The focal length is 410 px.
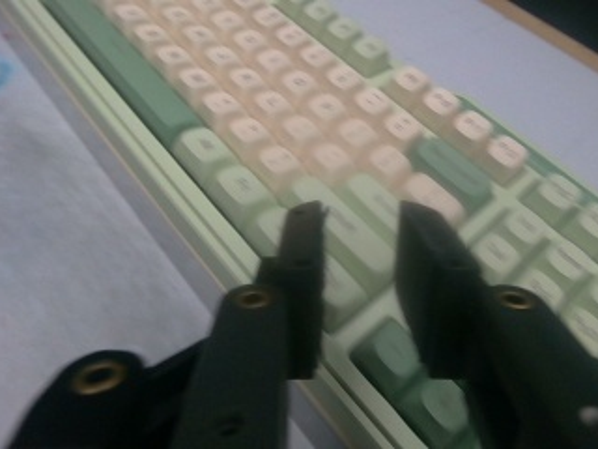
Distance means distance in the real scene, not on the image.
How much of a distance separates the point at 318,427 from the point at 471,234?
3.51 inches

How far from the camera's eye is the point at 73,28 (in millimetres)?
192

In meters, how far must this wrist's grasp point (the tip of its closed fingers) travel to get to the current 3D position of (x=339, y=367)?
0.038

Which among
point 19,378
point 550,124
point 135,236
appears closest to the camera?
point 19,378

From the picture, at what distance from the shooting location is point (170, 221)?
0.524 feet

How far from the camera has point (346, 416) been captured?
0.117 metres

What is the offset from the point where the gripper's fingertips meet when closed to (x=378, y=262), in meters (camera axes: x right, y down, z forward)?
(0.010, 0.006, 0.023)

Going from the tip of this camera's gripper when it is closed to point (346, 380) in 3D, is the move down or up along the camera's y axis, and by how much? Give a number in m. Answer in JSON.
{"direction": "down", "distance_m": 0.039}

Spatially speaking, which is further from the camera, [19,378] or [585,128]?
[585,128]

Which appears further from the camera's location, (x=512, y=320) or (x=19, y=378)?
(x=19, y=378)

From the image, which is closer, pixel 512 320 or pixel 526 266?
pixel 512 320

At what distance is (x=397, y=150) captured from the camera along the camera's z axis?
16.6cm

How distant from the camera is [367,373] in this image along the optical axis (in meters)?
0.119

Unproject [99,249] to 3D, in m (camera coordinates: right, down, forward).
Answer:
(-0.073, 0.009, 0.155)

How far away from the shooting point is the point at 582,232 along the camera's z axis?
0.496ft

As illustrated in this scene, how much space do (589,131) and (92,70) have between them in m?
0.298

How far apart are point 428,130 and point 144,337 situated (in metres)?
0.145

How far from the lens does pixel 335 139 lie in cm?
17.0

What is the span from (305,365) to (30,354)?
0.097 metres

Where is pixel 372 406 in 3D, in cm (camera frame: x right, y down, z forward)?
(2.1, 5.2, 11.5)

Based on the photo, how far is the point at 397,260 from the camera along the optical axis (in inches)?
4.24

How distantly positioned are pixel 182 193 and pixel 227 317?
0.300 ft

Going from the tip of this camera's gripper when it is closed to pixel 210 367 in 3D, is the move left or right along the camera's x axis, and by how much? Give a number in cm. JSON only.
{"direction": "left", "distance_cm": 3.0}

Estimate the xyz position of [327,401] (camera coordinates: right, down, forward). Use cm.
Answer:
(0.9, 5.3, 12.2)

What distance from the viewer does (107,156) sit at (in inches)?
7.15

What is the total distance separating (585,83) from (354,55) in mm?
223

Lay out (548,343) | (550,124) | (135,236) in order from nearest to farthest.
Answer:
(548,343) < (135,236) < (550,124)
